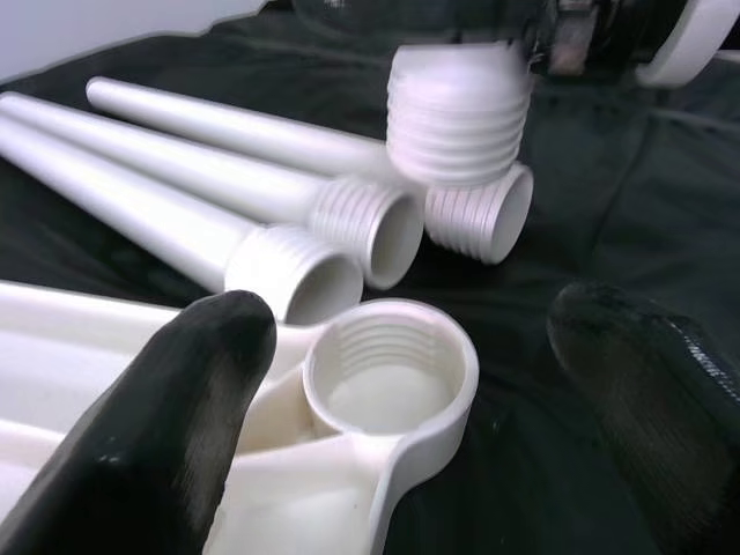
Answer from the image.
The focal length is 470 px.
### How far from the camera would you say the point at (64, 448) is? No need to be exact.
About 2 inches.

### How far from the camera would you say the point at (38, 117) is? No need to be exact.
About 12 inches.

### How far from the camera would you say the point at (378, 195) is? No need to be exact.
About 8 inches.

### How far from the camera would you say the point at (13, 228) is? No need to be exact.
About 11 inches.

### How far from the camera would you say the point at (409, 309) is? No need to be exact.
About 6 inches.

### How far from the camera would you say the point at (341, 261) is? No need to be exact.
About 7 inches.

